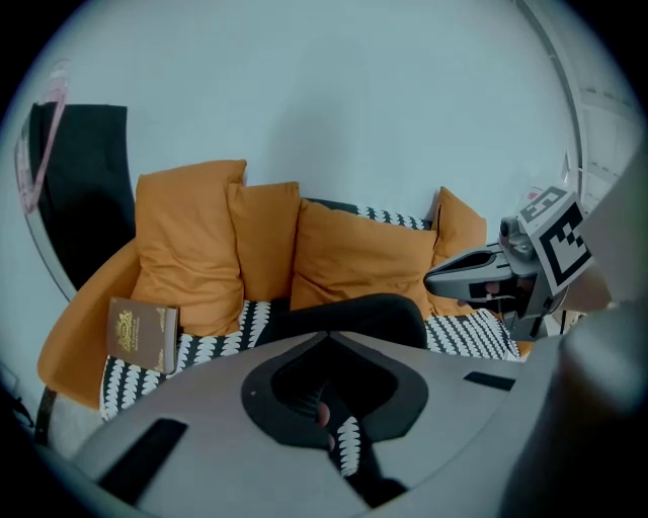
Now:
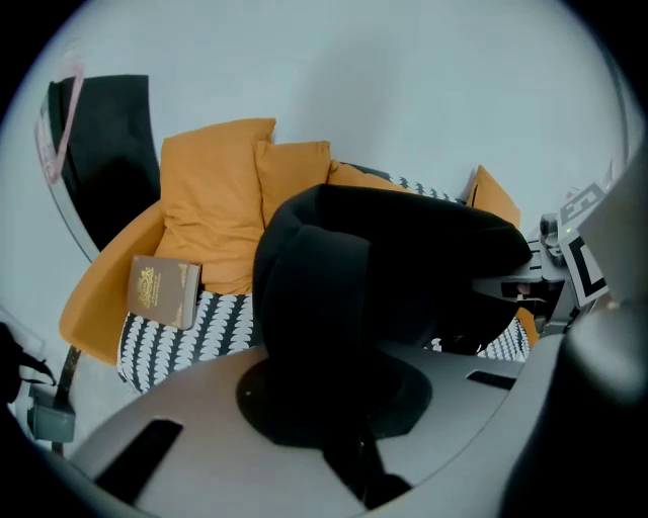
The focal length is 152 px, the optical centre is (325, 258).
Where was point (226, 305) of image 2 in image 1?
[206, 347]
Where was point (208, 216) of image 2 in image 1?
[183, 258]
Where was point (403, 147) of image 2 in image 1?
[368, 179]
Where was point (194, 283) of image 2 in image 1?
[173, 327]
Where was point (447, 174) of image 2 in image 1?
[411, 199]
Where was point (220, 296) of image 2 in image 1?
[200, 339]
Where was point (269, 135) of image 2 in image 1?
[241, 176]
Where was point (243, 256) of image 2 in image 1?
[220, 297]
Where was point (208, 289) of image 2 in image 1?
[187, 332]
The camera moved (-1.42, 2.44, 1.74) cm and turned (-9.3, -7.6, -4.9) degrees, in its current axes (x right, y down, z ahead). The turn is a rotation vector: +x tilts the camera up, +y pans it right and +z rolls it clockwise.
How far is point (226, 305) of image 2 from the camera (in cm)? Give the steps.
Same point in image 1: (206, 347)
Lens distortion: too large to triangulate
Depth ≈ 32.9 cm
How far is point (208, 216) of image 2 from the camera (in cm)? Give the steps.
Same point in image 1: (183, 258)
Lens distortion: too large to triangulate
Depth ≈ 31.7 cm
